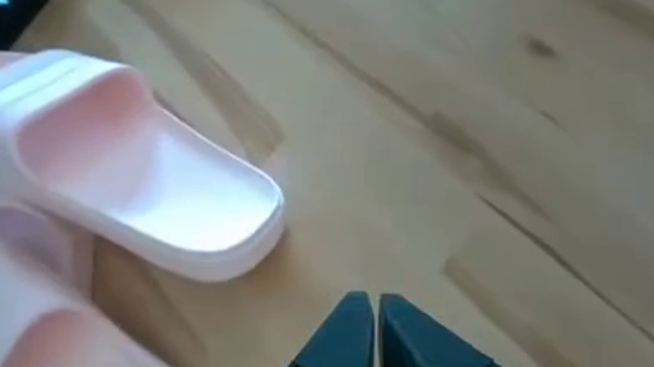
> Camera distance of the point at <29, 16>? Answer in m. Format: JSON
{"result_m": 0.497}
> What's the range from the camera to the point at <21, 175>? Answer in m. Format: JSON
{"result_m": 0.297}
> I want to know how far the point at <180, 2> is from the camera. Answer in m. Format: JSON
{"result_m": 0.430}
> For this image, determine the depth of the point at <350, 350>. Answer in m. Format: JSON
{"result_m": 0.077}
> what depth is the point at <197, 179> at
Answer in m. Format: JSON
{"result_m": 0.328}
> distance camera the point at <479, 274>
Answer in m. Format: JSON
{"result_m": 0.281}
